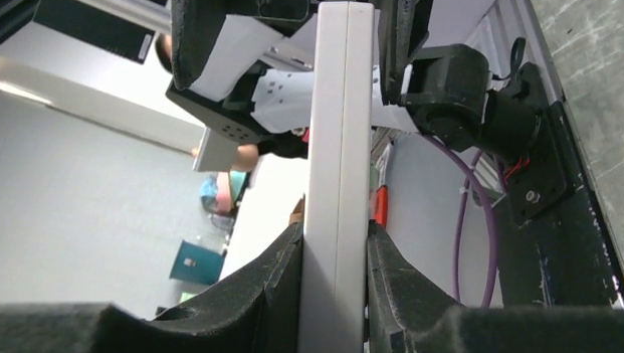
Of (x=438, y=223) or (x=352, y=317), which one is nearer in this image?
(x=352, y=317)

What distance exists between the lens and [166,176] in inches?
132.32

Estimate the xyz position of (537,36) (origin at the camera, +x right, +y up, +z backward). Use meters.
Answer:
(0.275, 0.171, -0.506)

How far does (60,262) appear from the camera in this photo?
9.205 feet

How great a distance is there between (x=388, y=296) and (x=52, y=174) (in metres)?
3.509

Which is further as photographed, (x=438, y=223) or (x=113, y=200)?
(x=113, y=200)

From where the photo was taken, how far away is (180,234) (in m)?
3.117

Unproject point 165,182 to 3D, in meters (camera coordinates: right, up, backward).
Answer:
(-1.073, -0.044, -3.330)

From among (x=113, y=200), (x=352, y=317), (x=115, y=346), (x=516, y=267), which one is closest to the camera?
(x=115, y=346)

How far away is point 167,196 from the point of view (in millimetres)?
3264

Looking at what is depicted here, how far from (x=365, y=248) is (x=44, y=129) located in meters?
3.735

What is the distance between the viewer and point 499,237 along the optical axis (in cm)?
44.3

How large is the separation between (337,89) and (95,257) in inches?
122.57

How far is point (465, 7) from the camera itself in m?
0.658

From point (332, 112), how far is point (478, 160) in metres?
0.449

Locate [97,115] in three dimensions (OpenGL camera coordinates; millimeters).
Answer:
(-1600, 462, -3429)

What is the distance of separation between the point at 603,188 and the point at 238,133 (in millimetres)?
392

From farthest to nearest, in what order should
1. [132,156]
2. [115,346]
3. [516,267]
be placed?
[132,156], [516,267], [115,346]

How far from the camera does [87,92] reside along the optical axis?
3308 millimetres

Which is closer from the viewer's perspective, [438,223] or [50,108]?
[438,223]

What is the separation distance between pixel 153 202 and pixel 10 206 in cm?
82.7

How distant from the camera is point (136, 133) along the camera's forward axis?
349.8 centimetres

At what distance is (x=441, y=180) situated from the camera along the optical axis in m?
0.617
